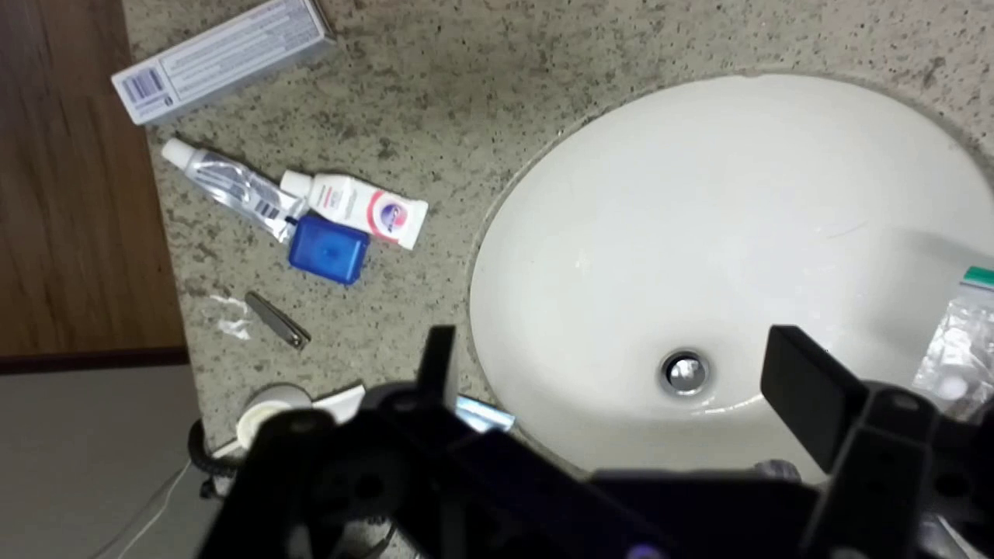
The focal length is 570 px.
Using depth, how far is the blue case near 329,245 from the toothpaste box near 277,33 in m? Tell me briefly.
My estimate is 0.143 m.

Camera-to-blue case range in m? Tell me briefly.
The camera is 0.410 m from the blue case.

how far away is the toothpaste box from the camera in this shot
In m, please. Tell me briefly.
Maybe 0.370 m.

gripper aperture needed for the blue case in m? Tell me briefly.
About 0.052 m, judging by the image.

